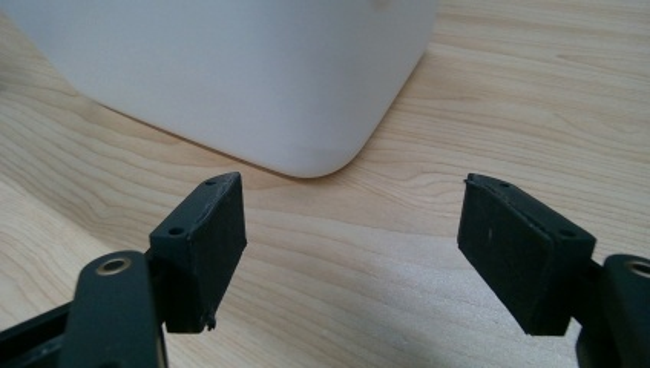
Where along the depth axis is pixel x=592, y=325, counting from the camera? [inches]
2.6 in
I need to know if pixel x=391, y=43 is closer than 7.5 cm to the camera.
Nope
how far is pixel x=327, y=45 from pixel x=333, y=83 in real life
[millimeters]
18 mm
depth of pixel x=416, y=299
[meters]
0.145 m
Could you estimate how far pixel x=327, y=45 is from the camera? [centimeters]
12.5 cm
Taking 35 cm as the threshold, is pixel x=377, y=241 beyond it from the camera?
Nope
